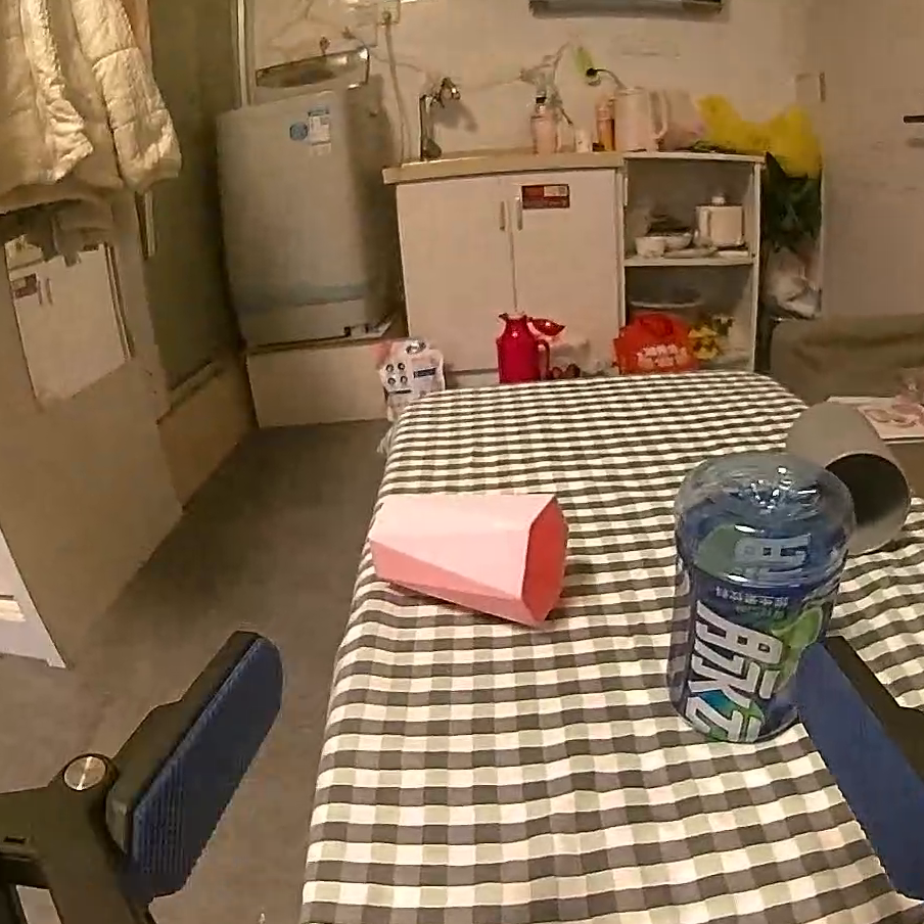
How broad is the pink faceted cup at x=474, y=569?
A. 0.060 metres
B. 0.085 metres
Answer: A. 0.060 metres
What is the longest measurement of the pink faceted cup at x=474, y=569?
A. 0.110 metres
B. 0.381 metres
C. 0.251 metres
D. 0.166 metres
Answer: A. 0.110 metres
